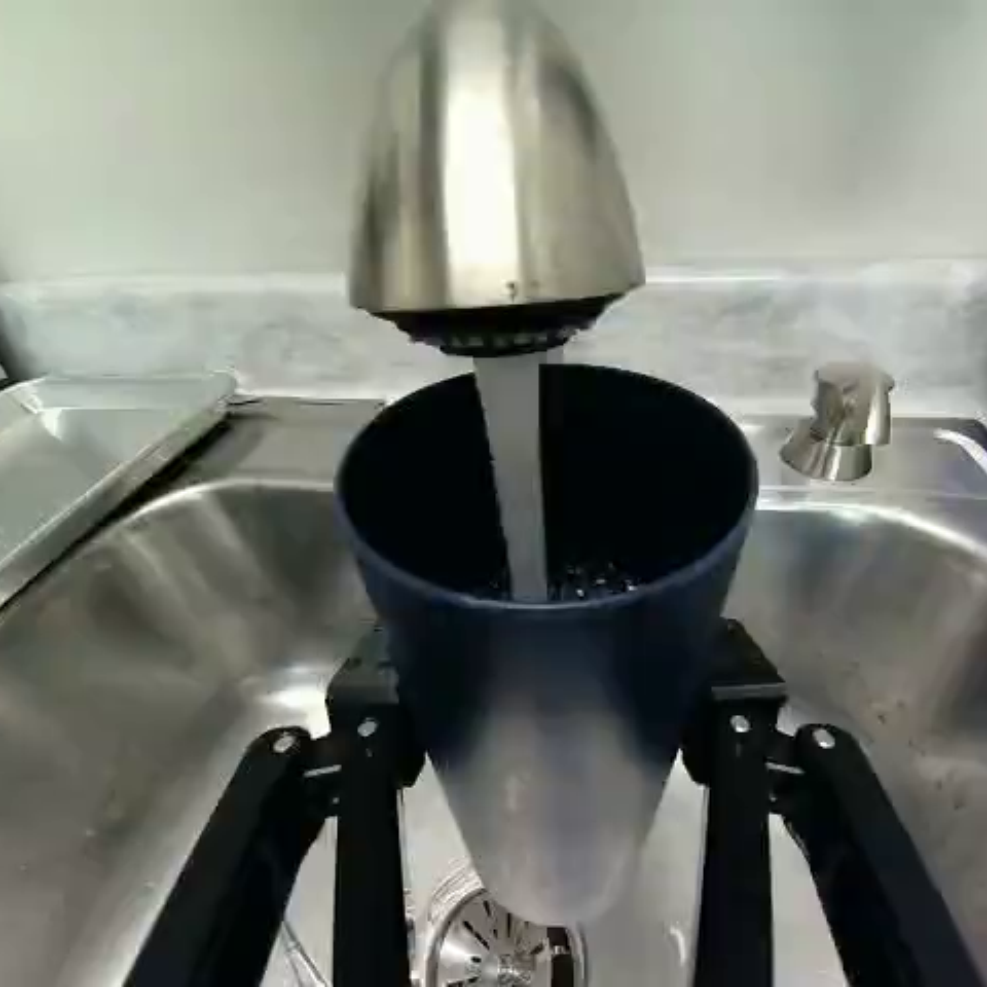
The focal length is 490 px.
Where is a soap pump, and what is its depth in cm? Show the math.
Position in the image: (842, 424)
Opposite edges: (819, 480), (870, 365)
Size in the image = sqrt((870 - 819)**2 + (480 - 365)**2) = 126 px
True size ~ 7.0 cm
Depth = focal length * true size / size in the image = 490 * 7.0 / 126 = 27.2 cm
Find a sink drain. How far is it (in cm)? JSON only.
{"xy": [492, 940], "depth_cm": 31.1}
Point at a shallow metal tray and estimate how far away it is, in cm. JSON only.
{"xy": [46, 494], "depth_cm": 33.5}
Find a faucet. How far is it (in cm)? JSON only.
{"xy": [496, 188], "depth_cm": 7.3}
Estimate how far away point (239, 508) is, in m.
0.339
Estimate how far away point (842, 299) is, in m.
0.329
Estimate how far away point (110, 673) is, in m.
0.301
